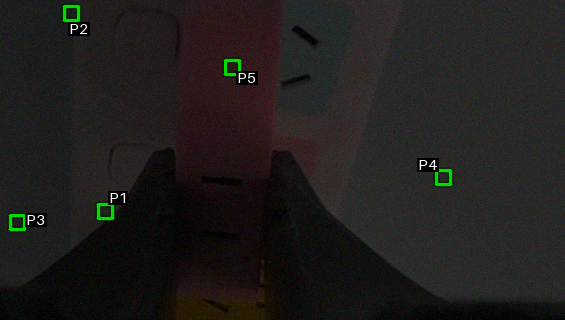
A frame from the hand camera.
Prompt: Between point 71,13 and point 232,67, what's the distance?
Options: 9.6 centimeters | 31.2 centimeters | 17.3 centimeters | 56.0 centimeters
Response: 9.6 centimeters

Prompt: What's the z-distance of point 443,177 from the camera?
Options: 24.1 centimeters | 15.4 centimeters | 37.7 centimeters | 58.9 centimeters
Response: 24.1 centimeters

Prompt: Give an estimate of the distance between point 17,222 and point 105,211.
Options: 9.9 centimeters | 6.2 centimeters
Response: 6.2 centimeters

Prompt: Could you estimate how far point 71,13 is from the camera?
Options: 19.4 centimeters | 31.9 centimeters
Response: 19.4 centimeters

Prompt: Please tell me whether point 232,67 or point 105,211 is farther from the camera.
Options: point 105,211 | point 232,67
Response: point 105,211

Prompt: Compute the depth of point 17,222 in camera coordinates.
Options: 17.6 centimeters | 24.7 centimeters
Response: 24.7 centimeters

